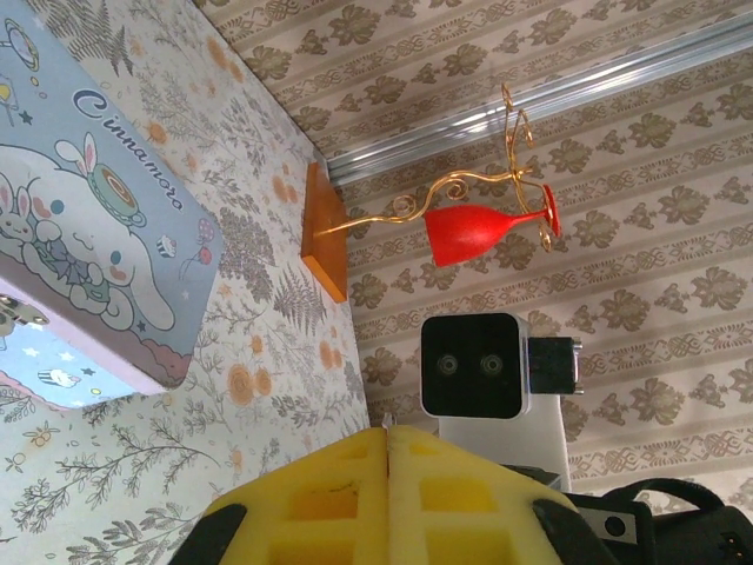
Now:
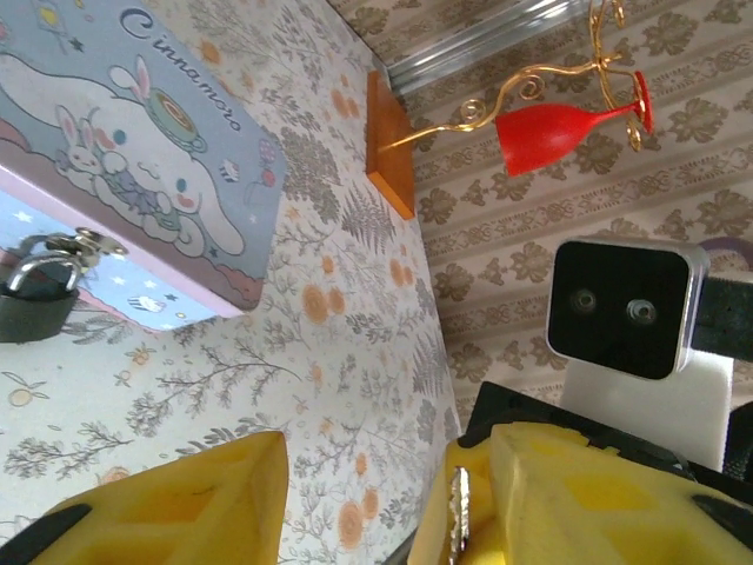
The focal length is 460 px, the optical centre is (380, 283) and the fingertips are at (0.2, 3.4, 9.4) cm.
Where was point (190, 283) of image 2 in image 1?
[111, 356]
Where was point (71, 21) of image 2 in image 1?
[23, 96]
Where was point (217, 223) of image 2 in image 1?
[148, 296]
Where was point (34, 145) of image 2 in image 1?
out of view
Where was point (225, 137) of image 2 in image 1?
[165, 213]
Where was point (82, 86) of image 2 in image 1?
[26, 156]
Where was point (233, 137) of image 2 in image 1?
[173, 214]
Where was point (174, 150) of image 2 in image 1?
[113, 223]
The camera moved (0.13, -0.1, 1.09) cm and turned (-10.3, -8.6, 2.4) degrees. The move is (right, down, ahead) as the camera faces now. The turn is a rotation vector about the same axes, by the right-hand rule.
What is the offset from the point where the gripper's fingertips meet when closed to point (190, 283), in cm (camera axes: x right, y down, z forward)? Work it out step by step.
Same point in image 1: (111, 356)
Lens distortion: small
Without the rotation = (111, 356) rotated by (10.3, 8.6, -2.4) degrees = (201, 279)
Parallax in x = 201 − 190 = 11 px
Pixels from centre = 201 − 380 = -179 px
Depth = (focal length × move right − pixels from centre × move ahead) ÷ parallax = (460 × 0.13 − (-179) × 1.09) ÷ 11 = (59.8 − (-195.11)) ÷ 11 = 254.91 ÷ 11 = 23.2 cm
Right of the camera = (x − centre x) × depth ÷ focal length = (190 − 380) × 23.2 ÷ 460 = -9.6 cm
Down from the camera = (y − centre y) × depth ÷ focal length = (283 − 283) × 23.2 ÷ 460 = 0.0 cm
From the fingertips = (right, down, depth) − fingertips = (-9.6, 0.0, 23.2) − (0.2, 3.4, 9.4) = (-9.8, -3.4, 13.8) cm
Between the fingers? no
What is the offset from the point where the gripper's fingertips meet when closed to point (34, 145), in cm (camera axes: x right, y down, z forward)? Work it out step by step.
Same point in image 1: out of view, so can't triangulate
Estimated depth ≈ 17.0 cm
Right of the camera ≈ -13.0 cm
Down from the camera ≈ -5.2 cm
From the fingertips = (right, down, depth) − fingertips = (-13.0, -5.2, 17.0) − (0.2, 3.4, 9.4) = (-13.2, -8.6, 7.6) cm
Between the fingers? no
